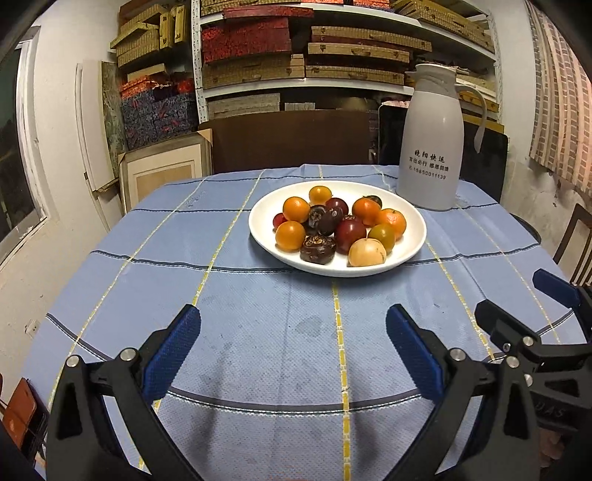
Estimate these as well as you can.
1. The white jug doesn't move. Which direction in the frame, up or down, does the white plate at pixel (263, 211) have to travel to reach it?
up
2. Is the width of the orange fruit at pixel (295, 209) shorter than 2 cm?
No
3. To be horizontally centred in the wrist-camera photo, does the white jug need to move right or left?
left
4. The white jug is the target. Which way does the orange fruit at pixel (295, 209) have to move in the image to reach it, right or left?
right
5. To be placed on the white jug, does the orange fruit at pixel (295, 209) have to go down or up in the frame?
up
